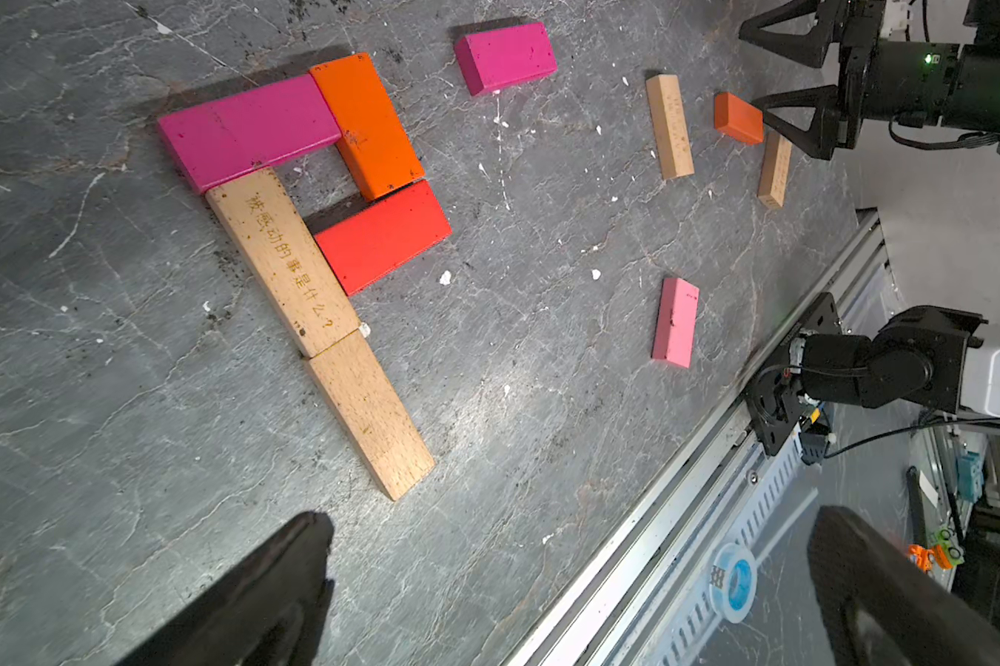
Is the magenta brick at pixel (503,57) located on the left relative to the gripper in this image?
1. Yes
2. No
1. Yes

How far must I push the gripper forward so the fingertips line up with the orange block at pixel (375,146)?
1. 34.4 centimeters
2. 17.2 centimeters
2. 17.2 centimeters

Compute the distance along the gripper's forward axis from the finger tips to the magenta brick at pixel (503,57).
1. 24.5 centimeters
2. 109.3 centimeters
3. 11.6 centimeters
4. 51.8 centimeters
1. 24.5 centimeters

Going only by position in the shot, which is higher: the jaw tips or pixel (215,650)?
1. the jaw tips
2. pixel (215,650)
1. the jaw tips

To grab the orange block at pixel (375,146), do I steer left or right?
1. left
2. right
1. left

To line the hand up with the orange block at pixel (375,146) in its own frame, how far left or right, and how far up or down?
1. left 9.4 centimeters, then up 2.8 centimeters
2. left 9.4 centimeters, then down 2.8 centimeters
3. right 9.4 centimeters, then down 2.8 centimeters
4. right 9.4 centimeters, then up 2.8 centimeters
1. left 9.4 centimeters, then up 2.8 centimeters

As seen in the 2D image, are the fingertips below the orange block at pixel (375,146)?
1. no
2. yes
2. yes

